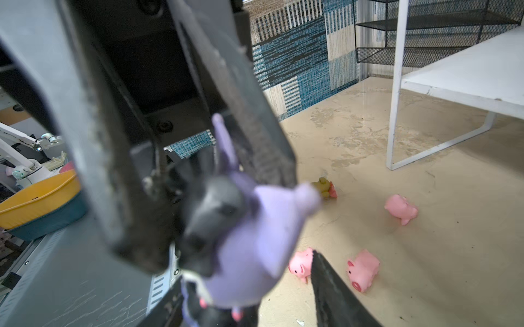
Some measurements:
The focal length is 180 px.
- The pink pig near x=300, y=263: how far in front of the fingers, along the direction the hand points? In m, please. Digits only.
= 0.10
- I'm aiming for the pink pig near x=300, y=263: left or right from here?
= right
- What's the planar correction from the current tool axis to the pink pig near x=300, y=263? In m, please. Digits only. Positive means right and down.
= [0.06, 0.14]
